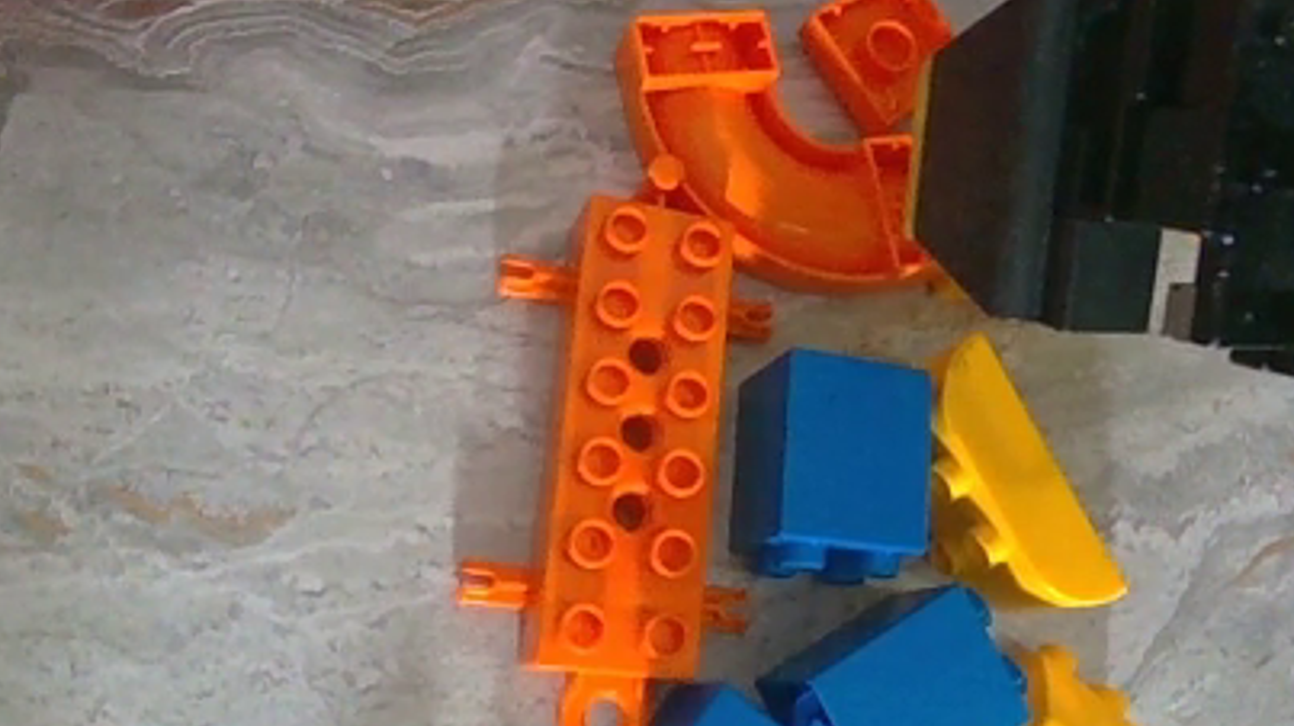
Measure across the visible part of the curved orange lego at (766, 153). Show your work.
Physical size ≈ 8.2 cm
Opposite edges: (627, 33), (914, 281)
Apparent size = √((914 - 627)² + (281 - 33)²) = 379 px
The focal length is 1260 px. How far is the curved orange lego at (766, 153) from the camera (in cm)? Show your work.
Distance from the camera = focal length · physical size / apparent size = 1260 · 8.2 / 379 = 27.3 cm
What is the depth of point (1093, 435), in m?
0.310
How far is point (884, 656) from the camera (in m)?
0.245
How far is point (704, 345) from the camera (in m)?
0.259
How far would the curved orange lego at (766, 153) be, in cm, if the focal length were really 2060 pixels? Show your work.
Distance from the camera = focal length · physical size / apparent size = 2060 · 8.2 / 379 = 44.6 cm
